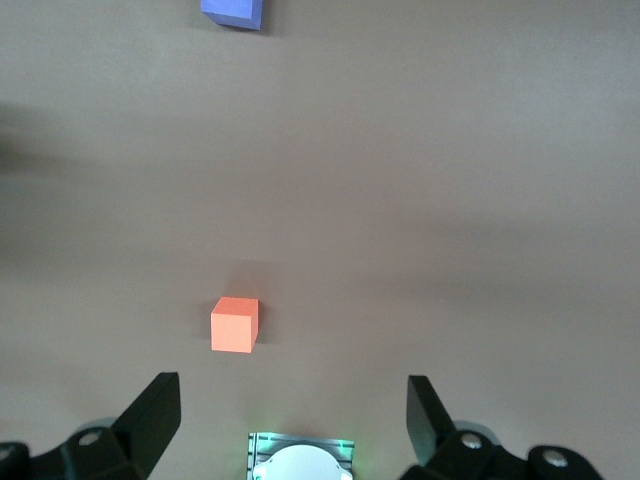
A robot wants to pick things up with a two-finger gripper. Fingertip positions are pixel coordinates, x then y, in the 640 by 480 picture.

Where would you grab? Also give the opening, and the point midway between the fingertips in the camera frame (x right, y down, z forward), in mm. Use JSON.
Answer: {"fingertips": [[209, 320], [263, 321]], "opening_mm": 87, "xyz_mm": [-136, 126, 610]}

